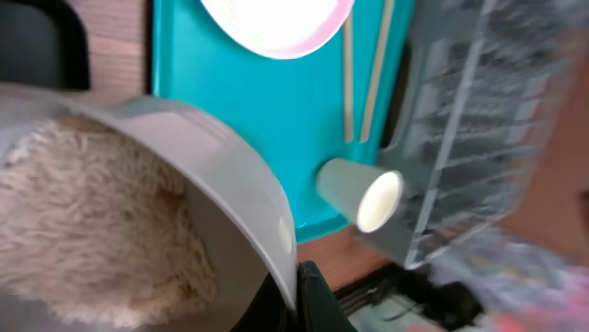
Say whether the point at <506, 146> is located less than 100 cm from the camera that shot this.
yes
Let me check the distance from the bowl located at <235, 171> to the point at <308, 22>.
25.9 cm
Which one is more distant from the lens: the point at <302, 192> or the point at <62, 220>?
the point at <302, 192>
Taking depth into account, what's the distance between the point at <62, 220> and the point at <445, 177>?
60.7 cm
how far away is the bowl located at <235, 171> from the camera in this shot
7.8 cm
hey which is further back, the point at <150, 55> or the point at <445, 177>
the point at <445, 177>
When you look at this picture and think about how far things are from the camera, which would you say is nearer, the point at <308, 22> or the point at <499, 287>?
the point at <308, 22>
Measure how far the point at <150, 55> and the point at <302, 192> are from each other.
22.8 cm
